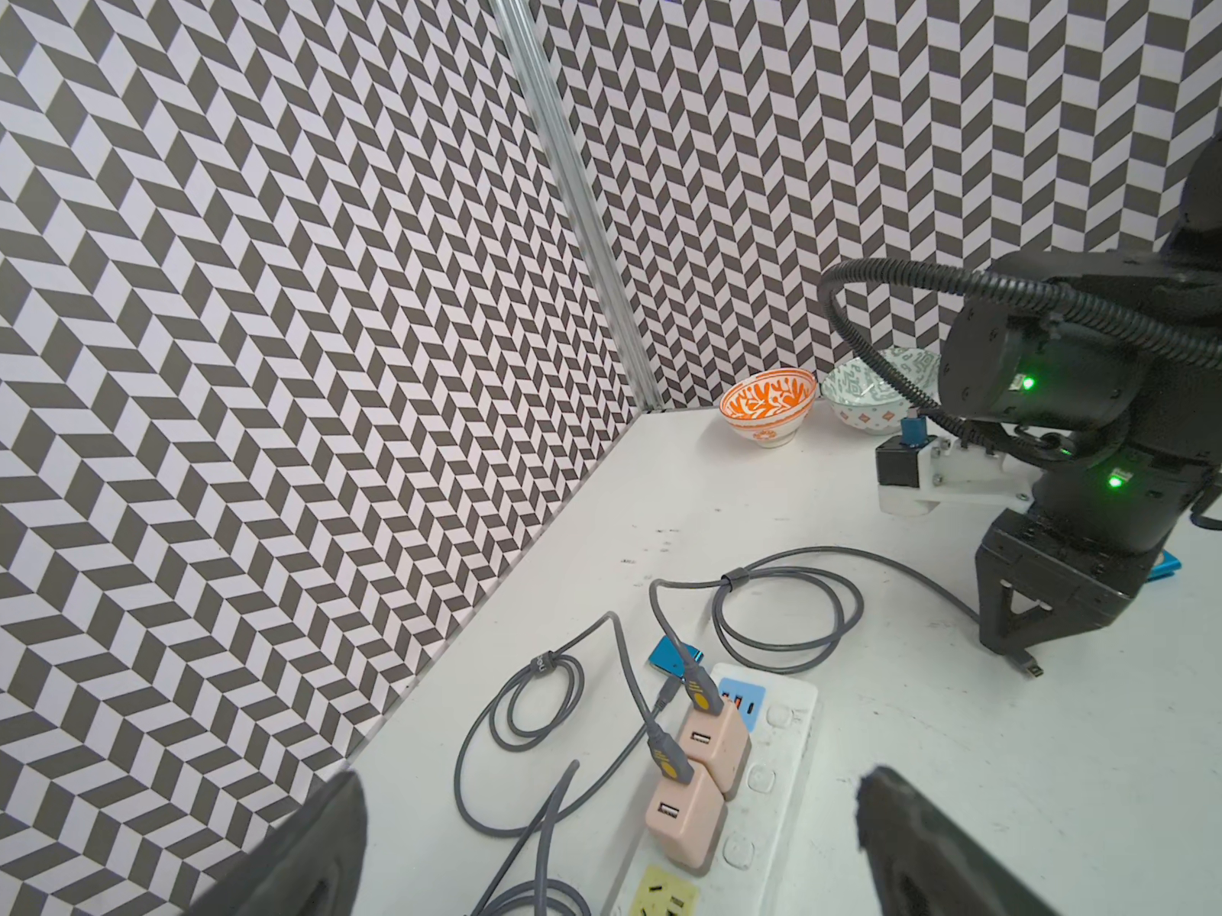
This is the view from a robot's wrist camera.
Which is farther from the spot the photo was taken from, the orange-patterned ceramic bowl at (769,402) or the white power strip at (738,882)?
orange-patterned ceramic bowl
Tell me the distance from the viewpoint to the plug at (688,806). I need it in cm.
29.2
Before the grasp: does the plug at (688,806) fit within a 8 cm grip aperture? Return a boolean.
True
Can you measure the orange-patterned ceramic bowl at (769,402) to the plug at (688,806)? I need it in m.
0.475
